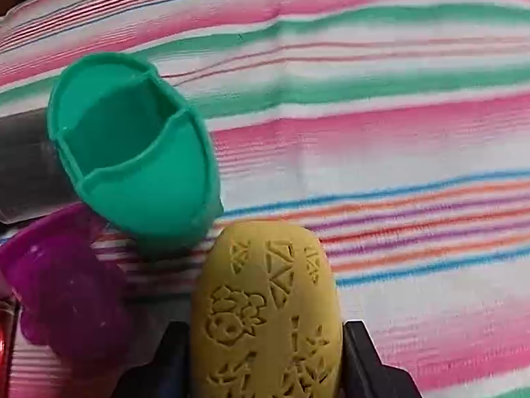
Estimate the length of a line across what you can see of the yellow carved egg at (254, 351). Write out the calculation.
True size ≈ 3.9 cm
Endpoints: (190, 351), (341, 351)
Apparent size = 341 - 190 = 151 px
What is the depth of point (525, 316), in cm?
11.4
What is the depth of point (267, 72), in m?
0.177
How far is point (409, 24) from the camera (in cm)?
17.9
